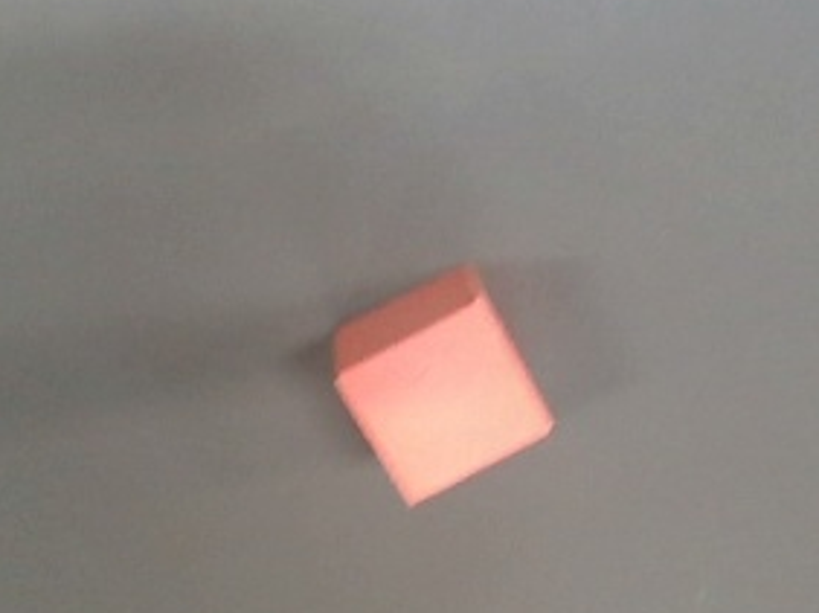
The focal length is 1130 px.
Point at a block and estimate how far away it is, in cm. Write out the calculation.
Location: (434, 382)
Edge pixels: (359, 425), (511, 346)
Size in the image = √((511 − 359)² + (425 − 346)²) = 171 px
True size ≈ 6.4 cm
Depth = focal length × true size / size in the image = 1130 × 6.4 / 171 = 42.3 cm
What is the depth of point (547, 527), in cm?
51.2
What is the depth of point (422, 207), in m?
0.458
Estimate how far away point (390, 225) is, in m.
0.459
